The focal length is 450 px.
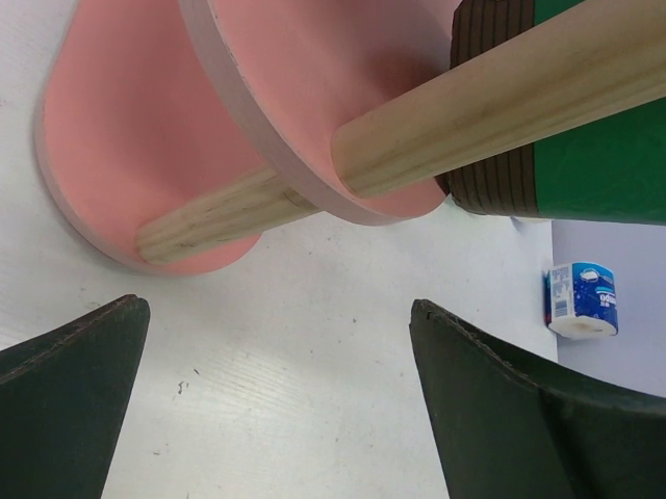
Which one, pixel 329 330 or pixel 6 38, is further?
pixel 329 330

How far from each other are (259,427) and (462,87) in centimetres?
30.0

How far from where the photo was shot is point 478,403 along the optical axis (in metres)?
0.10

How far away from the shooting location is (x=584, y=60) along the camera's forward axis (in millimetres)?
117

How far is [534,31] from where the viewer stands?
0.414 feet

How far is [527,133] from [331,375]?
1.076ft

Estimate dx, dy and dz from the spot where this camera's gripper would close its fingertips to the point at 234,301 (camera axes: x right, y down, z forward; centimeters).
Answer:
(-6.0, 2.3, 20.7)

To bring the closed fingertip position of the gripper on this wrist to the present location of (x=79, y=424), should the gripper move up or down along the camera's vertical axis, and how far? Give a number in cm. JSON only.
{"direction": "down", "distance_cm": 2.2}

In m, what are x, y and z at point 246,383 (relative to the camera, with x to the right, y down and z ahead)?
(-0.069, 0.105, 0.348)

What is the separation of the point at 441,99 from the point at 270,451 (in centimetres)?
30.8

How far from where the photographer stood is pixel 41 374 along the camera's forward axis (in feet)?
0.27

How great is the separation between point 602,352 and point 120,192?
2.954ft

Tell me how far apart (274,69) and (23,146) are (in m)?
0.20

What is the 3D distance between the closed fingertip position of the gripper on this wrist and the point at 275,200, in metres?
0.06

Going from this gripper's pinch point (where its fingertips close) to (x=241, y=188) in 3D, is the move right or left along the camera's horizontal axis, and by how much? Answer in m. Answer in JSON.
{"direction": "left", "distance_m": 0.022}

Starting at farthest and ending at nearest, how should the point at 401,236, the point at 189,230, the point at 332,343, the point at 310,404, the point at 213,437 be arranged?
the point at 401,236 > the point at 332,343 > the point at 310,404 > the point at 213,437 > the point at 189,230

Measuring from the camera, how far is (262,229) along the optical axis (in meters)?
0.21

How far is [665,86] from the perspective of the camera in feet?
0.38

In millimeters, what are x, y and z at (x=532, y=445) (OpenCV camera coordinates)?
(32, 32, 76)

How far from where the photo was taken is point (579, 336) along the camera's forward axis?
0.87 m

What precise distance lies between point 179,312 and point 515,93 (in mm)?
263

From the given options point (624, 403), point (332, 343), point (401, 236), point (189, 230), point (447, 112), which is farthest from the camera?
point (401, 236)

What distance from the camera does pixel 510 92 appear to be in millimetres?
128

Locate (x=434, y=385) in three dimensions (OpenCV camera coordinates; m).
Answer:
(0.027, 0.037, 0.126)

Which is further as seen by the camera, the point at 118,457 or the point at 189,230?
the point at 118,457

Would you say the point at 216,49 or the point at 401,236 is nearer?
the point at 216,49

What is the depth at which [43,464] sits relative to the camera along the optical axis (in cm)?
8.3
